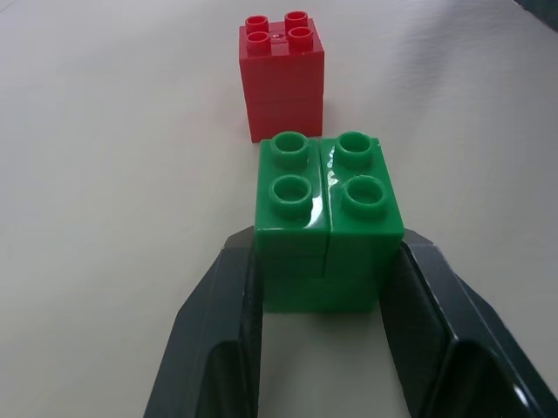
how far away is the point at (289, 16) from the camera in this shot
5.5 in.
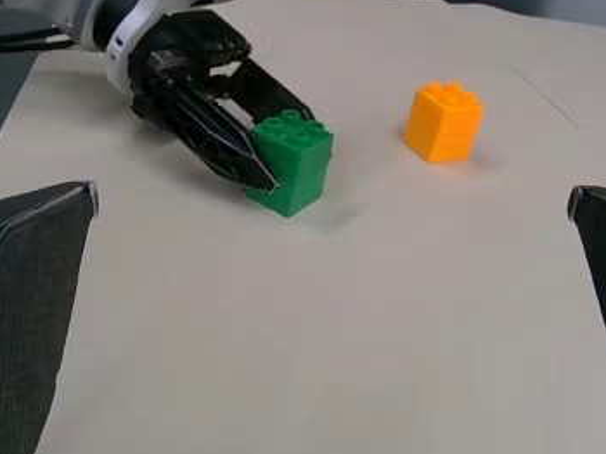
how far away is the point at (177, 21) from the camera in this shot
13.6 in.
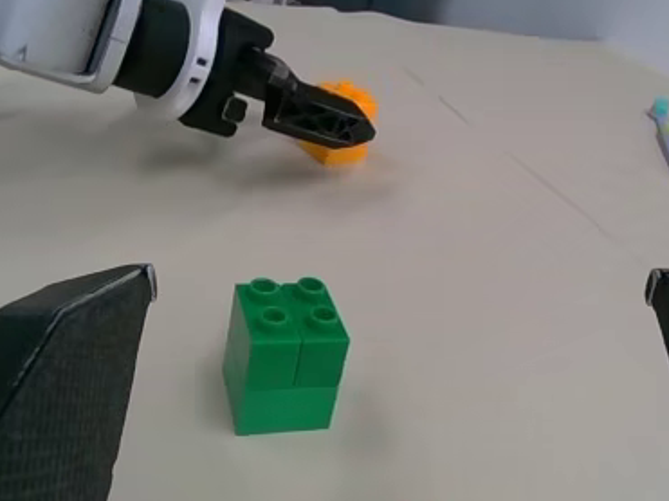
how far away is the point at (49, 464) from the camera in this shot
2.7 in.
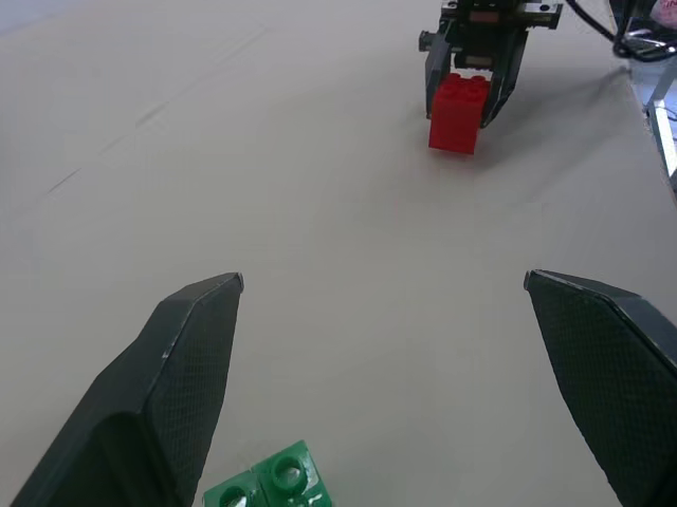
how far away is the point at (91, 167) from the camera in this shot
12.5 in.
